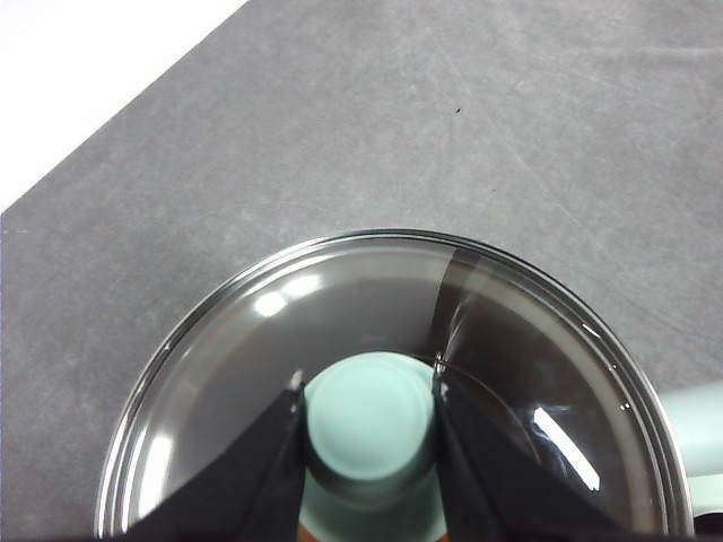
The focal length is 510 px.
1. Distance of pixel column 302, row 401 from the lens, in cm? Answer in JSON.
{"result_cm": 10.9}
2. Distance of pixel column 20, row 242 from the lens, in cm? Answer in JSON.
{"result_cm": 41.1}
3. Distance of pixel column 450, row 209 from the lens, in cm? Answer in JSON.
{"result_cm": 37.3}
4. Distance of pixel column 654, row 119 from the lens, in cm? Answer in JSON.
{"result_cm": 39.1}
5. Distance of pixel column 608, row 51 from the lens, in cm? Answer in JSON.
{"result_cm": 43.8}
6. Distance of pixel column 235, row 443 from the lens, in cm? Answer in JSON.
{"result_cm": 9.1}
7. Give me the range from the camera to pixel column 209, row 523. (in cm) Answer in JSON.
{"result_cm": 7.0}
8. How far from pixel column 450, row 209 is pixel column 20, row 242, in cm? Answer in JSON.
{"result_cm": 34.0}
